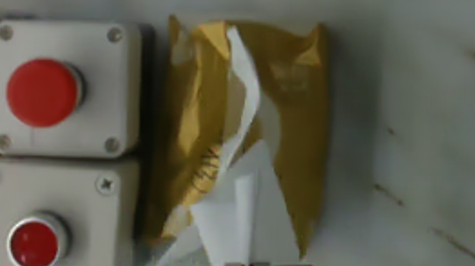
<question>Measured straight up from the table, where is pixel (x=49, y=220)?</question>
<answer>0.092 meters</answer>
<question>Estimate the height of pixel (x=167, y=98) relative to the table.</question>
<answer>0.029 meters</answer>
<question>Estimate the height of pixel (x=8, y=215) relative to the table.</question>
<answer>0.080 meters</answer>
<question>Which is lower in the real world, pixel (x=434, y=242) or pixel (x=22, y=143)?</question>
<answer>pixel (x=434, y=242)</answer>
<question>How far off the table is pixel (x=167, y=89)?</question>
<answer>0.029 meters</answer>
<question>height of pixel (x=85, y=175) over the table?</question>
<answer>0.081 meters</answer>
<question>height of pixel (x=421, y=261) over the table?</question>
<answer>0.000 meters</answer>
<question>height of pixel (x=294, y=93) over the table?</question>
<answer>0.050 meters</answer>
